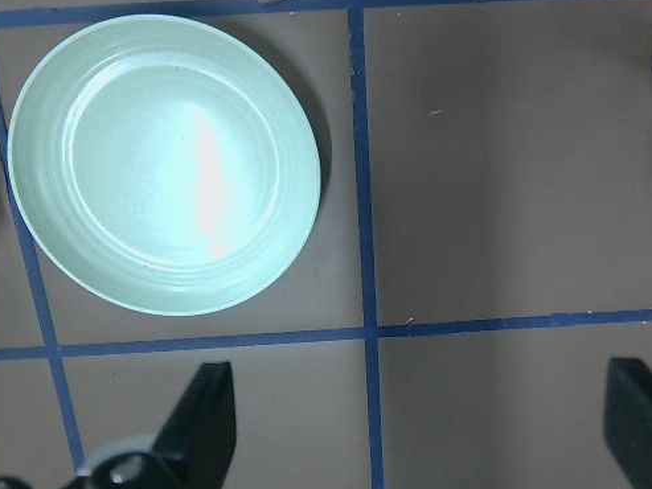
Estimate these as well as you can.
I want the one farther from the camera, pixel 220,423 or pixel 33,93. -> Pixel 33,93.
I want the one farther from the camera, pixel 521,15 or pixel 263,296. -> Pixel 263,296.
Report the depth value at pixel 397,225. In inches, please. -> 17.4 inches.
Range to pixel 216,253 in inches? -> 17.5 inches.
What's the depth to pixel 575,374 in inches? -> 18.9 inches.
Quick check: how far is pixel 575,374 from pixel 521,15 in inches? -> 10.9 inches.
